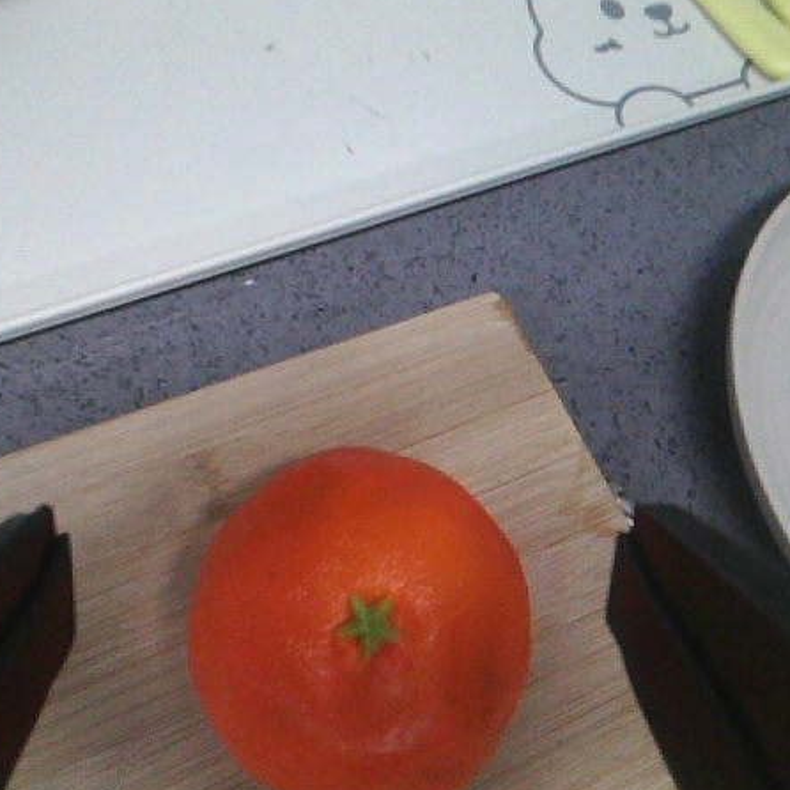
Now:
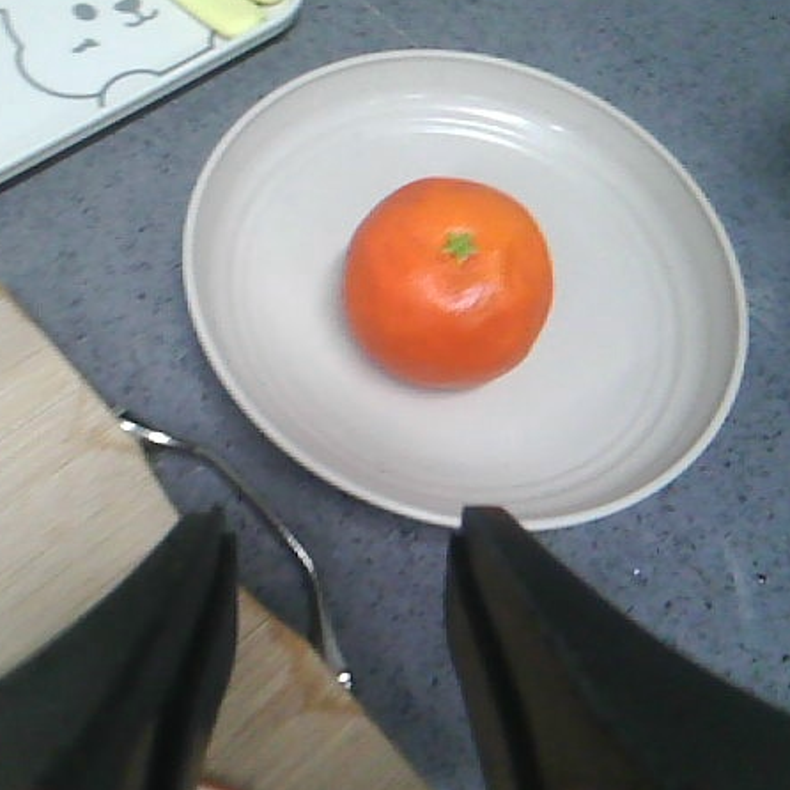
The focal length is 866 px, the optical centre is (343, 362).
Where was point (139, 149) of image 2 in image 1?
[647, 177]
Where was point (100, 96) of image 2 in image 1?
[617, 107]
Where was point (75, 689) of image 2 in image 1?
on the gripper
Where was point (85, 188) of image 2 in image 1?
[585, 209]
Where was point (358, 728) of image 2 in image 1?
out of view
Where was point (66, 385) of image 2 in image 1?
[566, 444]
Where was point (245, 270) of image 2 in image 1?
[760, 356]
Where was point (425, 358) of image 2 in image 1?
out of view
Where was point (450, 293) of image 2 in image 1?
out of view
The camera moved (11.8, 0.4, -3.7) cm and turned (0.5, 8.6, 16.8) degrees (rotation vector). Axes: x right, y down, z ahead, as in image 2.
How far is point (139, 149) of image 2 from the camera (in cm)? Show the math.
Match in image 1: (647, 177)
Lens distortion: small
Corrected for the turn = (647, 177) rotated by (-0.5, -8.6, -16.8) degrees = (447, 133)
Shift in x = 447 − 139 = 308 px
Pixels from centre = 447 − 343 = 104 px
Depth = (focal length × move right − pixels from centre × move ahead) ÷ shift = (866 × 11.8 − 104 × (-3.7)) ÷ 308 = (10218.8 − (-384.8)) ÷ 308 = 10603.6 ÷ 308 = 34.4 cm
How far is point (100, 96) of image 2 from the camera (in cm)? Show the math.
Match in image 1: (617, 107)
Lens distortion: small
Corrected for the turn = (617, 107) rotated by (-0.5, -8.6, -16.8) degrees = (400, 75)
Shift in x = 400 − 100 = 300 px
Pixels from centre = 400 − 343 = 57 px
Depth = (focal length × move right − pixels from centre × move ahead) ÷ shift = (866 × 11.8 − 57 × (-3.7)) ÷ 300 = (10218.8 − (-210.9)) ÷ 300 = 10429.7 ÷ 300 = 34.8 cm
